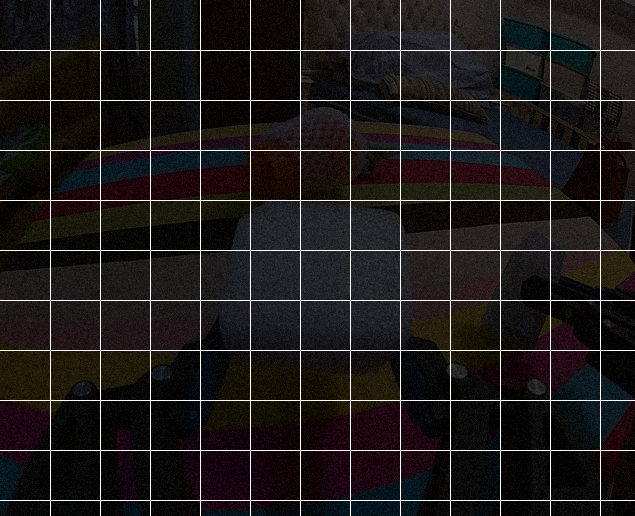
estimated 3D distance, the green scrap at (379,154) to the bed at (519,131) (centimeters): 159.5
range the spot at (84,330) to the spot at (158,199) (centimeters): 15.7
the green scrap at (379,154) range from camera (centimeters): 30.6
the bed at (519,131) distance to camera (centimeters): 127.2
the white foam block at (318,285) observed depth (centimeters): 9.7
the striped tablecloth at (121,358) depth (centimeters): 13.4
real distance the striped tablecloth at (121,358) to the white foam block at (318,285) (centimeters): 13.0
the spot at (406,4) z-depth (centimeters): 152.0
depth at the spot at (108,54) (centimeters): 92.4
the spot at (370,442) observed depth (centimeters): 11.7
